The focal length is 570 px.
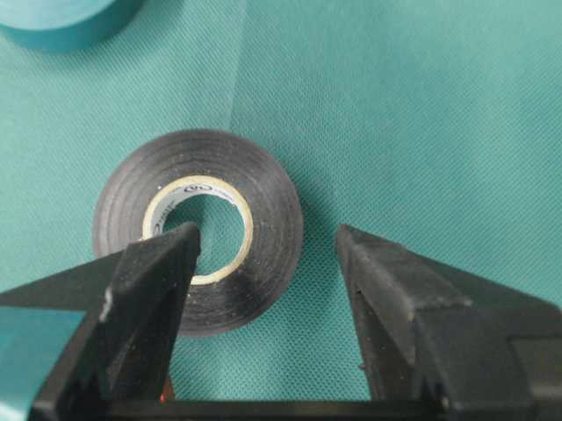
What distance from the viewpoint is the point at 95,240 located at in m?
0.19

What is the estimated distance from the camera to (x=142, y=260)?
116 mm

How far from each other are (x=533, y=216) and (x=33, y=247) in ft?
0.60

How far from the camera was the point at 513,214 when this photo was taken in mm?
210

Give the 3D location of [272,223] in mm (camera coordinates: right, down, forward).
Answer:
(-2, 1, 191)

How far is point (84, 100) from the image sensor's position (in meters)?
0.22

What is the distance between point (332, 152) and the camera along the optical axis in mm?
215

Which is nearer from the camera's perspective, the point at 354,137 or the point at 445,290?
the point at 445,290

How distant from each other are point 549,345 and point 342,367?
12.5cm

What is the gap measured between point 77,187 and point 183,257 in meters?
0.09

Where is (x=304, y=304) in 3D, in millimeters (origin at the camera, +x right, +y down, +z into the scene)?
(10, 31, 204)

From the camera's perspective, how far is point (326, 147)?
21.5cm

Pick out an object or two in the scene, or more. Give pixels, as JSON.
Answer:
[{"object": "black roll", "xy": [198, 231]}]

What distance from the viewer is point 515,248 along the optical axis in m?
0.21

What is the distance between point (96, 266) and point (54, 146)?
12.0cm

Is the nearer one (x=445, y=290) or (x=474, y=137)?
(x=445, y=290)

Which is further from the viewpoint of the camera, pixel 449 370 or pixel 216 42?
pixel 216 42

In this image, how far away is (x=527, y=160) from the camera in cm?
21.3
